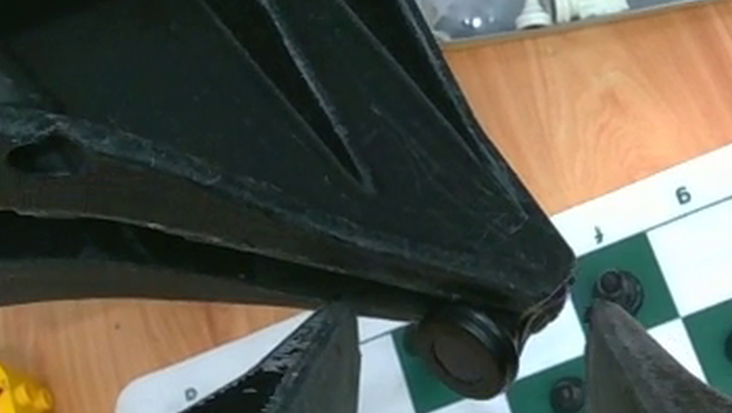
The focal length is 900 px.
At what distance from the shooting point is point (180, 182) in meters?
0.119

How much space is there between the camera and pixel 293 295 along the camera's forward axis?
145 millimetres

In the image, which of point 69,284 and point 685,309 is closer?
point 69,284

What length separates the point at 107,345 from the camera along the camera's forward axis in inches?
16.54

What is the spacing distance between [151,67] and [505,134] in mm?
267

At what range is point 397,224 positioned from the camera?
0.134m

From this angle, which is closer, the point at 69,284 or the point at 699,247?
the point at 69,284

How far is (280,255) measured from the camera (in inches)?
5.24

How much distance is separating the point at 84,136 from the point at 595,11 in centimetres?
29.6

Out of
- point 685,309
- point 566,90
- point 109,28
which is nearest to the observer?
point 109,28

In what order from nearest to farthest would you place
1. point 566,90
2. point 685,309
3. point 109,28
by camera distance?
point 109,28, point 685,309, point 566,90

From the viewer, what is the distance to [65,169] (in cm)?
11.5

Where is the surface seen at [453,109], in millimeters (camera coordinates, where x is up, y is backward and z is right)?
(16, -146, 14)

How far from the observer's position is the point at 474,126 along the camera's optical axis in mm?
146

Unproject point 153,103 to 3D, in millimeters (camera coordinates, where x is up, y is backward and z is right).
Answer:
(14, -126, -28)

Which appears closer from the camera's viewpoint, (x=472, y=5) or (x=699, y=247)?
(x=699, y=247)

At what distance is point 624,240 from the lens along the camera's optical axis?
34.9 cm

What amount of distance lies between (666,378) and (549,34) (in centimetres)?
29.8

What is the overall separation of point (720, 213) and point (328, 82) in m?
0.247

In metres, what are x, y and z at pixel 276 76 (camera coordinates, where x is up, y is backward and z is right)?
(0.019, -0.135, -0.013)

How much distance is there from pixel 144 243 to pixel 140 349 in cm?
28.8

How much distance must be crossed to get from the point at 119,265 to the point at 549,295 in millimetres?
65

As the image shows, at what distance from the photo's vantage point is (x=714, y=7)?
0.362m
